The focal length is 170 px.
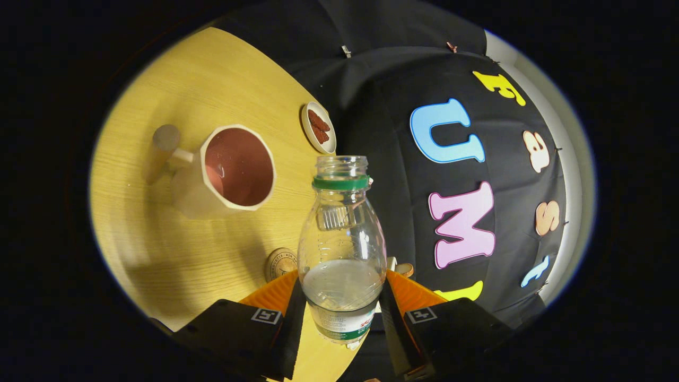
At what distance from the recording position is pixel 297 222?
1.260 ft

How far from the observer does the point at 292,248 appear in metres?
0.34

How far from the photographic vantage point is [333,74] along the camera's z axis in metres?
0.72

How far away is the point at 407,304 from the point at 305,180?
427mm

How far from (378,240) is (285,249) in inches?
10.60

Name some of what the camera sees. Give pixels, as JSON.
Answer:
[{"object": "cream cup", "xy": [228, 173]}, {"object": "clear plastic bottle", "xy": [342, 249]}]

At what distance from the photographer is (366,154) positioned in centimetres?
68.3

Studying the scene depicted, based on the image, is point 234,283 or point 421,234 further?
point 421,234

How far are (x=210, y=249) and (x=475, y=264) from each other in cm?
88.2

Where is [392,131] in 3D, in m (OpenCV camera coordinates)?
(0.198, -0.315, 0.649)

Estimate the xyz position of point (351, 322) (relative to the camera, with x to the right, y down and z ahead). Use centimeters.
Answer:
(0.5, 10.4, 9.5)

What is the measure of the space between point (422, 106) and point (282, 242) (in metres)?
0.78

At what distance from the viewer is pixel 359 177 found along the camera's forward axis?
0.09 meters

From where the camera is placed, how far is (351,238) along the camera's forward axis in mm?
92

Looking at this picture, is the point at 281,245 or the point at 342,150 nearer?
the point at 281,245

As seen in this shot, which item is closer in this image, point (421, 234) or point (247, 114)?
point (247, 114)

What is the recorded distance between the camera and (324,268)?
0.09 metres

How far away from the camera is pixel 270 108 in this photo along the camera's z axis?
371 mm
